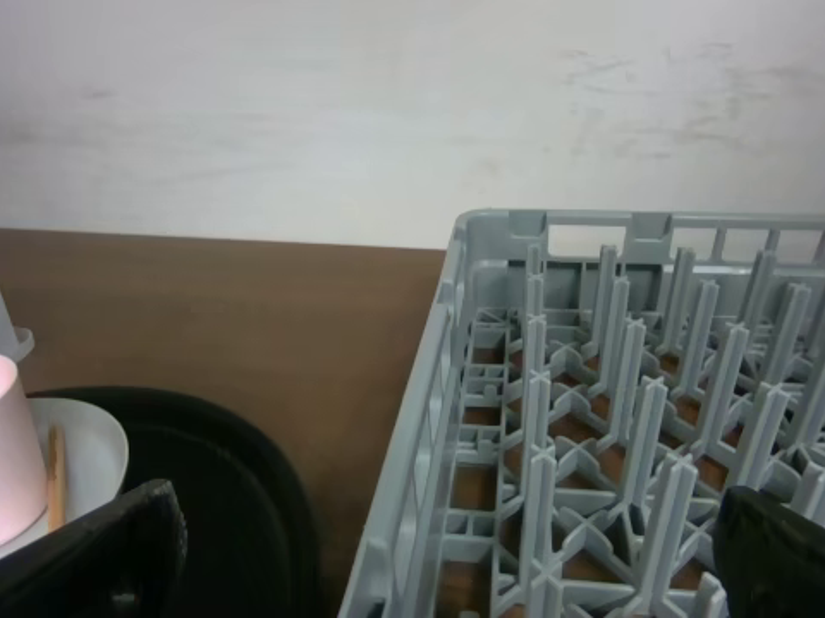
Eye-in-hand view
Operator: Would the plate at (97, 447) sit on the left once the photo is rotated through 180 degrees?
Robot: no
Operator: In a 1x2 grid whose cells are indexed by increasing x, which cell contains the plate at (97, 447), column 0 or column 1?
Robot: column 0
